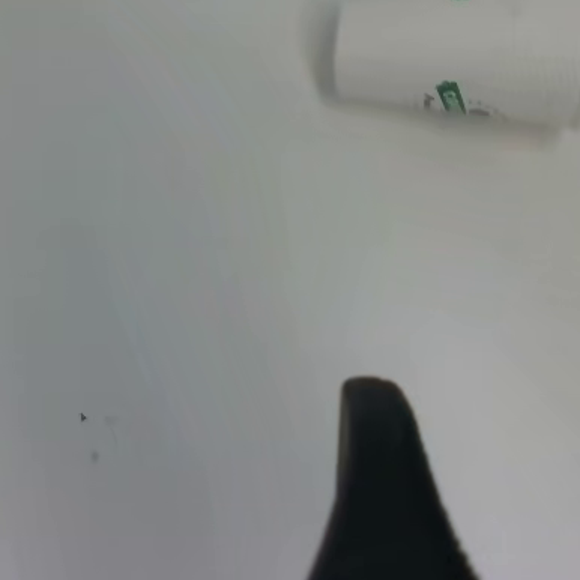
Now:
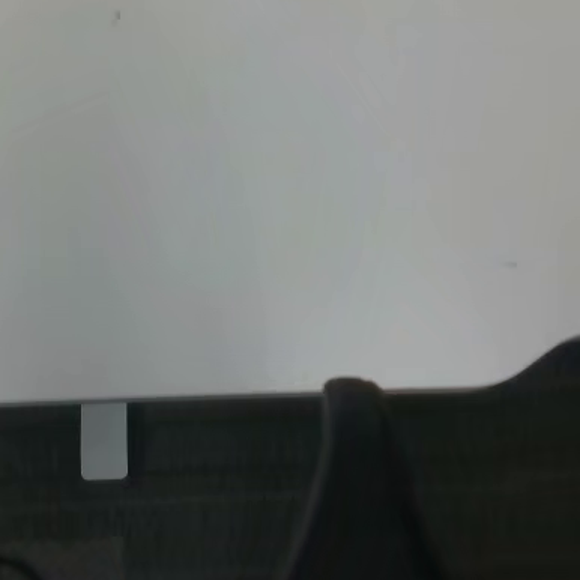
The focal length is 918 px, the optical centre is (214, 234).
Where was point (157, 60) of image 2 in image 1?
[145, 495]
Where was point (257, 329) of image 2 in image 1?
out of view
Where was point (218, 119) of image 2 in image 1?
[226, 548]
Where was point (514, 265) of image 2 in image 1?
out of view
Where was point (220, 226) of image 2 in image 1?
out of view
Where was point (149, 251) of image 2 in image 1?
out of view
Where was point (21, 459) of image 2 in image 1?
out of view
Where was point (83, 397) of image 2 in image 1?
out of view
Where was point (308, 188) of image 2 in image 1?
out of view
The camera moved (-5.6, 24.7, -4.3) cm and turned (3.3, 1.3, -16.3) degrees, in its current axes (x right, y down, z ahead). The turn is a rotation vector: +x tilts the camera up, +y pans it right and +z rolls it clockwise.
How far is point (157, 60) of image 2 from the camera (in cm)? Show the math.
Match in image 1: (145, 495)
Lens distortion: small
Corrected for the turn = (145, 495) rotated by (-3.3, -1.3, 16.3) degrees = (43, 520)
Parallax in y = 520 - 60 = 460 px
Pixels from centre = 520 - 234 = 286 px
Depth = (focal length * move down - pixels from centre * move ahead) / parallax = (918 * 24.7 - 286 * (-4.3)) / 460 = (22674.6 - (-1229.8)) / 460 = 23904.4 / 460 = 52.0 cm
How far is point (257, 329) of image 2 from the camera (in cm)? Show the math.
Match in image 1: out of view, so can't triangulate
Estimated depth: about 47.4 cm
